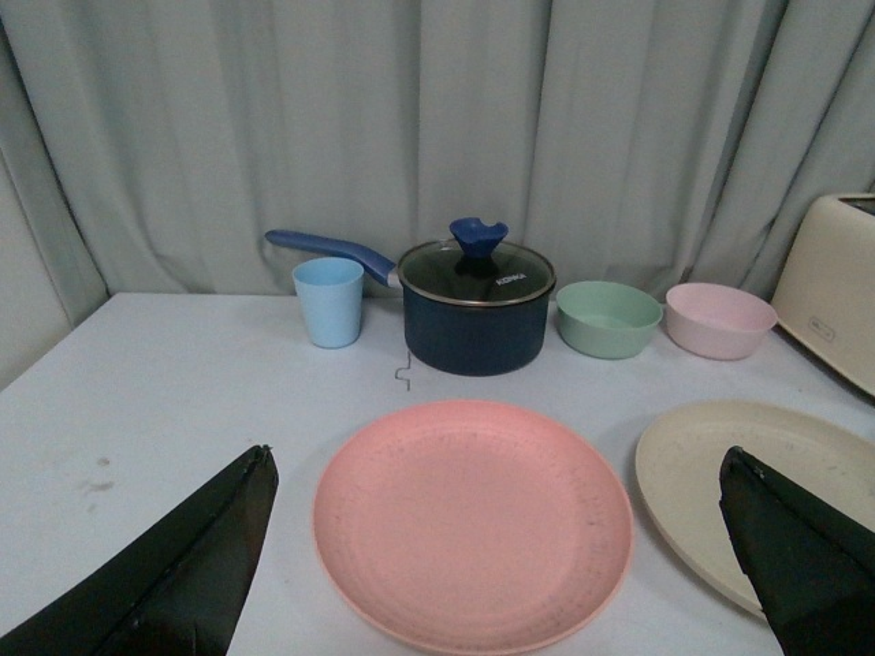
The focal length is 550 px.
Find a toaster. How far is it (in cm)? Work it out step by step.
Position in the image: (825, 293)
Opposite edges: (823, 197), (823, 361)
Apparent size = 361 - 197 = 164 px
Actual size: about 18.3 cm
Depth = focal length * actual size / apparent size = 550 * 18.3 / 164 = 61.4 cm
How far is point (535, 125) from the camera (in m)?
0.57
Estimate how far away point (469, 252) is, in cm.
56.9
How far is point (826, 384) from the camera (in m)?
0.57
